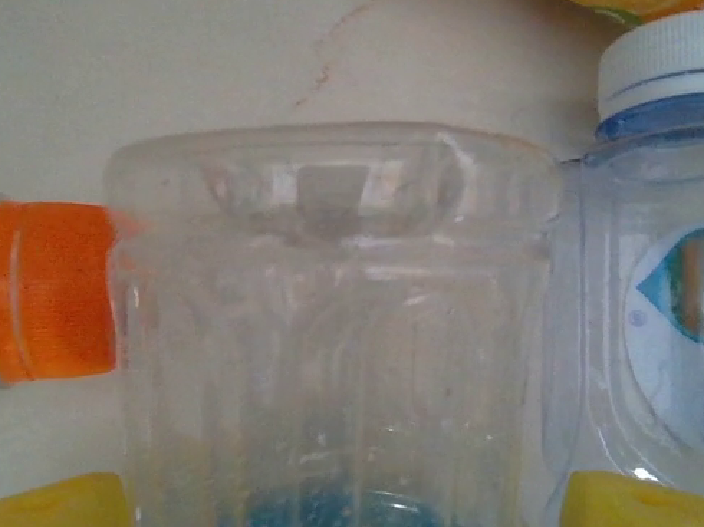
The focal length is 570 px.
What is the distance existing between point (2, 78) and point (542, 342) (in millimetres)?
140

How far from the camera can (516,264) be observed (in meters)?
0.139

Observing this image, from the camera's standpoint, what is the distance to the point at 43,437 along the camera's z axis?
0.113 metres

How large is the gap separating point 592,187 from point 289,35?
8.8 centimetres

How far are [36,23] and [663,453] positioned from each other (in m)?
0.185

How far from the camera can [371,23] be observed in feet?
0.470

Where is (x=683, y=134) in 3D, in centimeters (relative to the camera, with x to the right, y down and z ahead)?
(6.9, -2.7, 12.0)

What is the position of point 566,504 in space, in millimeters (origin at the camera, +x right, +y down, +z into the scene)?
(35, 40, 92)

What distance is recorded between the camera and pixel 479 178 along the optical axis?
139 millimetres

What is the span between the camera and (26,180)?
0.120 meters

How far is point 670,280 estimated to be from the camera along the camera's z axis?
0.147 m

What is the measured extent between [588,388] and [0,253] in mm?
134

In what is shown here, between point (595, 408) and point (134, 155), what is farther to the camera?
point (595, 408)

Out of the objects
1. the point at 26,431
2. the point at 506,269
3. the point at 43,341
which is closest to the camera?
the point at 43,341

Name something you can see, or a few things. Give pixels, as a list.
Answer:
- clear ribbed bottle (335, 378)

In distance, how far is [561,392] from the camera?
0.144m

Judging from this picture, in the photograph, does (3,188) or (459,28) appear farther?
(459,28)

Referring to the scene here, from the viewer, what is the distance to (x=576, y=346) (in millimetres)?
146
